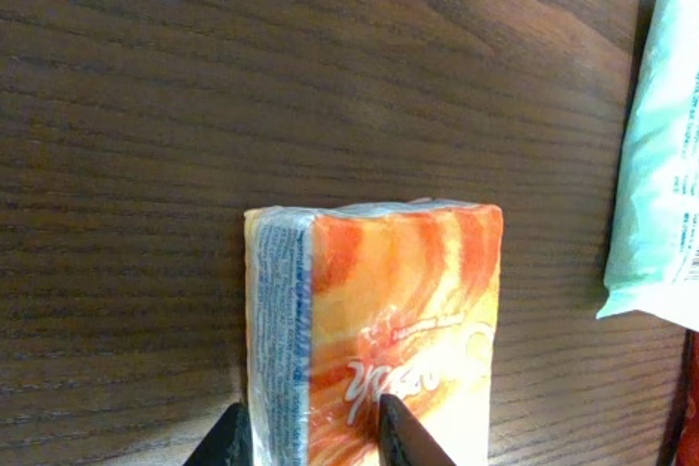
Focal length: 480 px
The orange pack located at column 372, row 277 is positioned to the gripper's right.
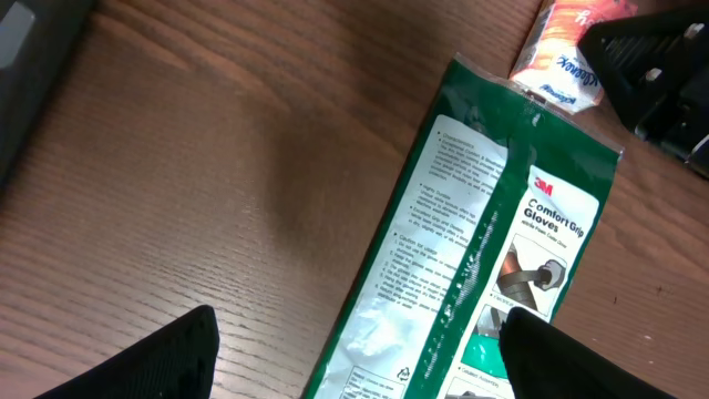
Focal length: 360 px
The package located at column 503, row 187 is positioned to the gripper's right.
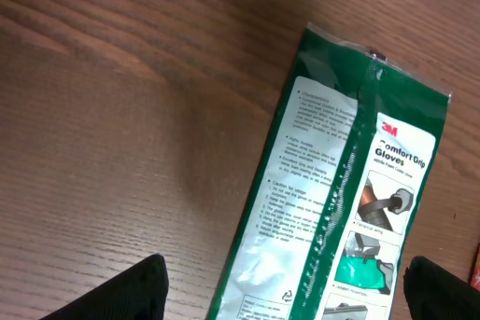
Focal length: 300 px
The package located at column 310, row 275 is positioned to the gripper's right.
